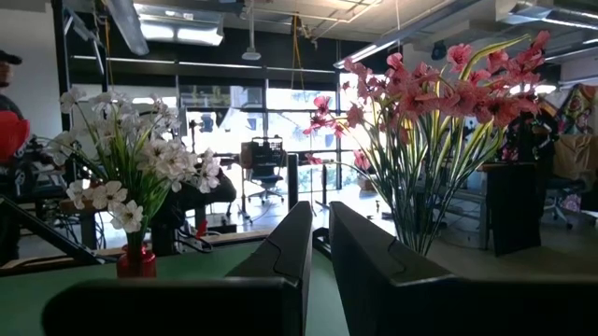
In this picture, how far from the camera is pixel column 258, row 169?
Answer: About 469.0 cm.
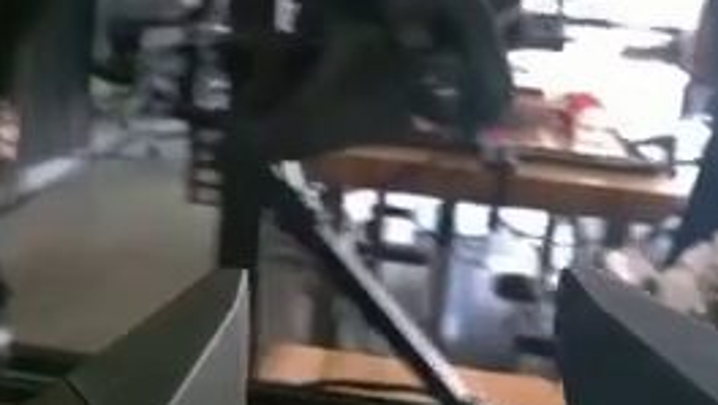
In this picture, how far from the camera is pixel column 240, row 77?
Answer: About 47.8 cm.
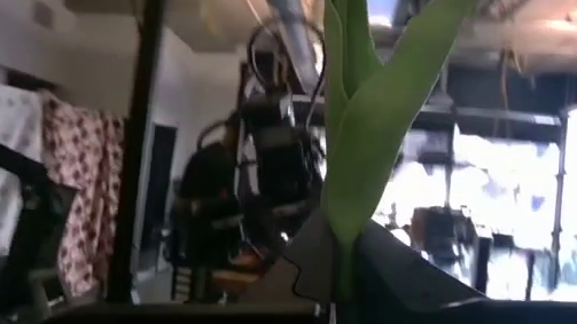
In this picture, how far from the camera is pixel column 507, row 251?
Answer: About 409.1 cm.
